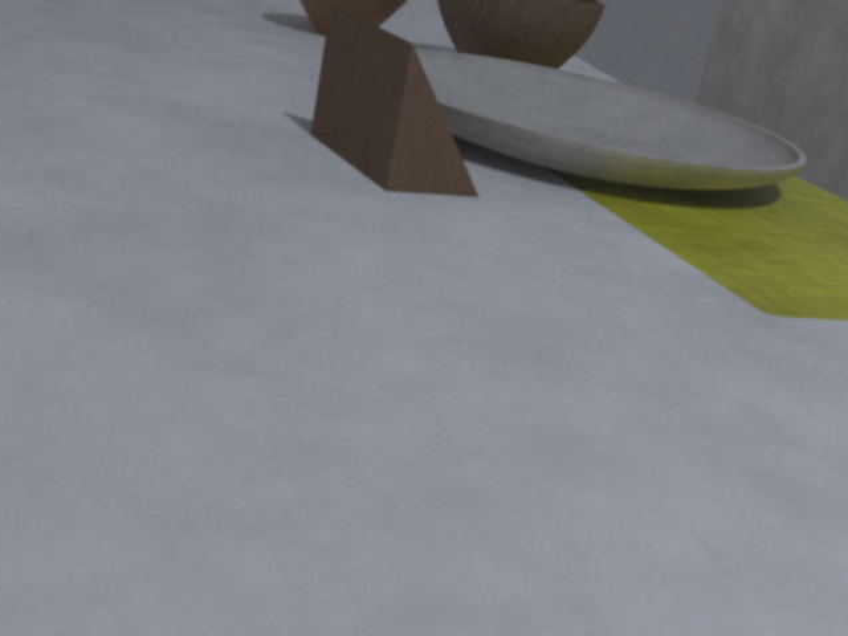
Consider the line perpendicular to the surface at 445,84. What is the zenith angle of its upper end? 22°
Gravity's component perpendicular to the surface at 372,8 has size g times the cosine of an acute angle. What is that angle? 53°
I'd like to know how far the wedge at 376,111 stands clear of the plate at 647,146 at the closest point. 2.0 cm
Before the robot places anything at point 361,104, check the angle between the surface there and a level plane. 90°
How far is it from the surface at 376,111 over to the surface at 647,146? 26.8 cm
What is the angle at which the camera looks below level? 20°
